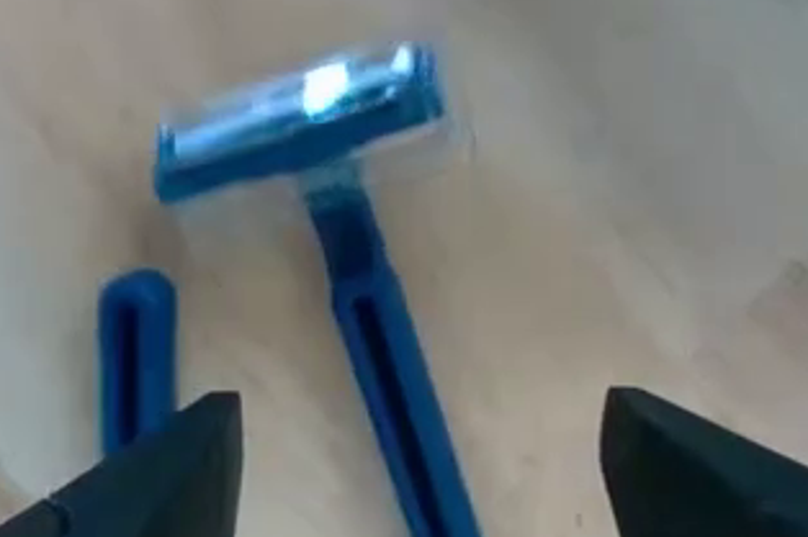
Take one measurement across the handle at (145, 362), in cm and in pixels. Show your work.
Physical size ~ 1.2 cm
Opposite edges: (99, 362), (176, 362)
Apparent size = 176 - 99 = 77 px
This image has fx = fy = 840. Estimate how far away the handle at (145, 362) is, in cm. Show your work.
Distance from the camera = focal length * physical size / apparent size = 840 * 1.2 / 77 = 13.1 cm
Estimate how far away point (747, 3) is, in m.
0.122
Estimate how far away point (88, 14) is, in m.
0.115
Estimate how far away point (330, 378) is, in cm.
13.0
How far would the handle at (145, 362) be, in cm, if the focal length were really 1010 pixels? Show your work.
Distance from the camera = focal length * physical size / apparent size = 1010 * 1.2 / 77 = 15.7 cm
